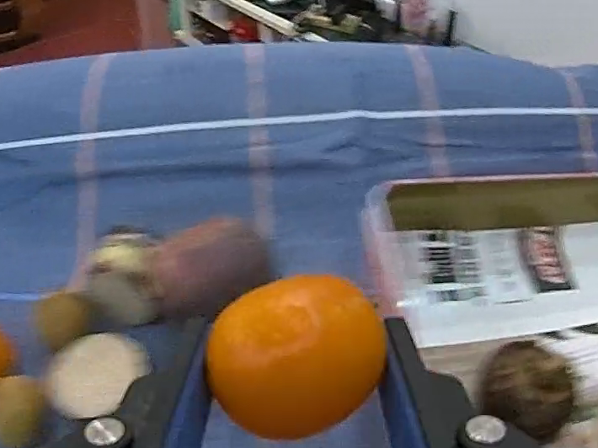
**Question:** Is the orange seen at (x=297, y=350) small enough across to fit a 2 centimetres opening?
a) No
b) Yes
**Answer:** a) No

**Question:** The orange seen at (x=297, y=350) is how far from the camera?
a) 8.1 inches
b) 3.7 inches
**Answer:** b) 3.7 inches

